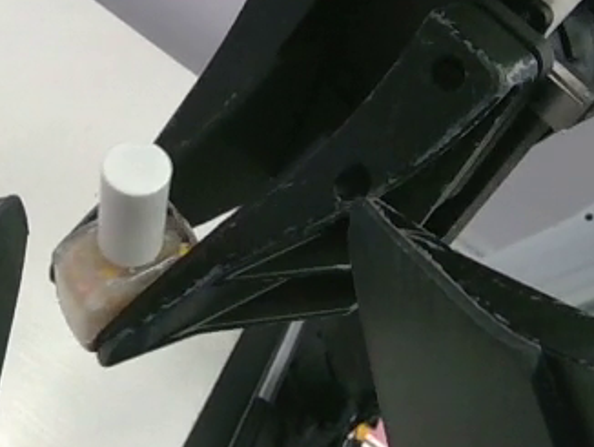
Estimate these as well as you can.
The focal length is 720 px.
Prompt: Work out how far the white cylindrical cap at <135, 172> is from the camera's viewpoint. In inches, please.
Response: ~6 in.

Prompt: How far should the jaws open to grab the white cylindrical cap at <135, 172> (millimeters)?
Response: ~15 mm.

